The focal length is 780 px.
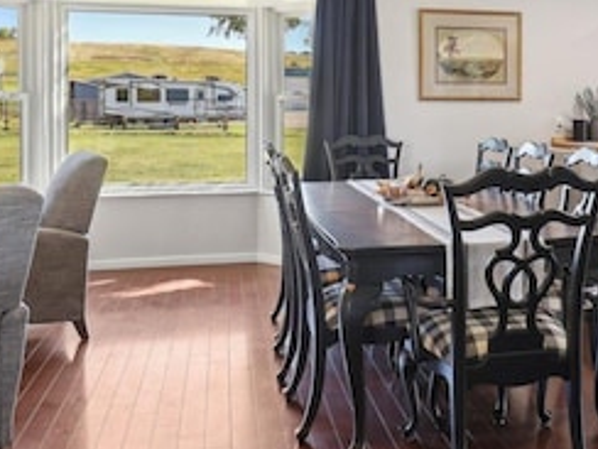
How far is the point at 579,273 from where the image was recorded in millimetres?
2313

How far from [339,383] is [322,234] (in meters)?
0.93

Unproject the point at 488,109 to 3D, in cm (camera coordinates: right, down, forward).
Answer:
(147, -89, 583)

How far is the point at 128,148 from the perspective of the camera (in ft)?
19.8

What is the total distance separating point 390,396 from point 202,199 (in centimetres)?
300

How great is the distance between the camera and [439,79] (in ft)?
18.9

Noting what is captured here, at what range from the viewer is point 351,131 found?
552cm

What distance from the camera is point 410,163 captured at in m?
5.88

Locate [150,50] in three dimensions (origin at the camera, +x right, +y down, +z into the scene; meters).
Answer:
(-1.07, -1.30, 5.94)

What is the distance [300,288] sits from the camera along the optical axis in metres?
3.35

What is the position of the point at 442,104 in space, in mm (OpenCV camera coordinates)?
(1095, -913, 5799)

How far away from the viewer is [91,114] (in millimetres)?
5996

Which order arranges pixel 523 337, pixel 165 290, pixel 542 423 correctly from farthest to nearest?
pixel 165 290 → pixel 542 423 → pixel 523 337

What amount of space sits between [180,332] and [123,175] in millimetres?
2030

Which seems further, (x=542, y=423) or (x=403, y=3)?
(x=403, y=3)

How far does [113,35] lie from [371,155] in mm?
2102

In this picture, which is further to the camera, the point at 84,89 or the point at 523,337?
the point at 84,89

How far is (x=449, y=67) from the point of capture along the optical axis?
5.75m

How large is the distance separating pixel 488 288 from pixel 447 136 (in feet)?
12.0

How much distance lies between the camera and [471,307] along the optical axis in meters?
2.44

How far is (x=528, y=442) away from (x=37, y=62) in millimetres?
4471

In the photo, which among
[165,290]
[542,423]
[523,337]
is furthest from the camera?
[165,290]
